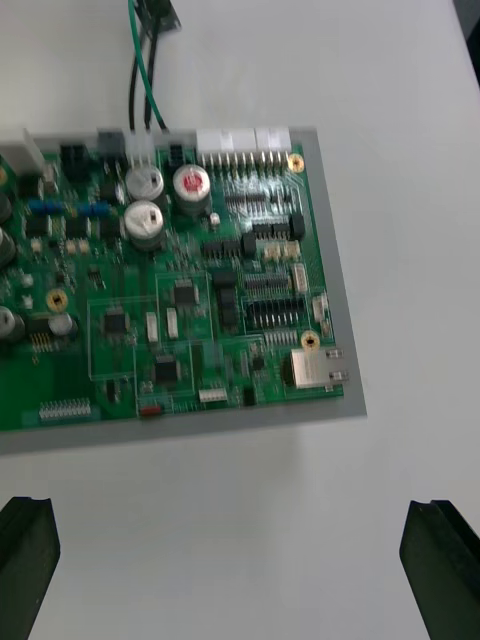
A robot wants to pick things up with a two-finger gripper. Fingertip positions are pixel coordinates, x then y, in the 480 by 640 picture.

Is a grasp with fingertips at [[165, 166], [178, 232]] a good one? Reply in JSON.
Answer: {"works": false, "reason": "blocked"}

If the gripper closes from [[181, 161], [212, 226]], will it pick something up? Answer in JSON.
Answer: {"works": true}

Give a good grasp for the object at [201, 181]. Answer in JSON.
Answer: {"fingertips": [[186, 163], [200, 228]]}

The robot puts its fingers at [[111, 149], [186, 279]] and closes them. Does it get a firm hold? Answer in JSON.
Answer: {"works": true}

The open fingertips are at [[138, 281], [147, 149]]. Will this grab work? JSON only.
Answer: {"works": true}

